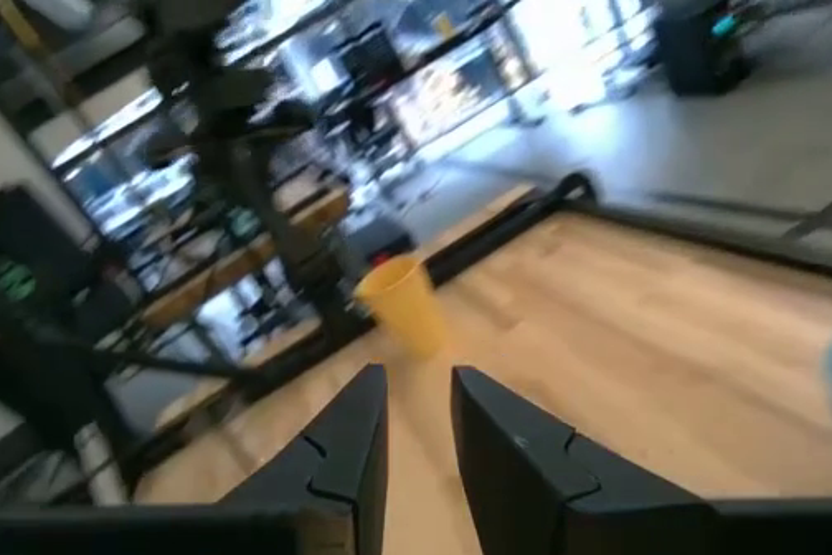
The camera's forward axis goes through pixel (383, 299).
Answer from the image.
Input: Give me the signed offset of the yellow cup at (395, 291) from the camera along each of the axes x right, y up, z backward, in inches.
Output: 0.7, 0.2, -24.1
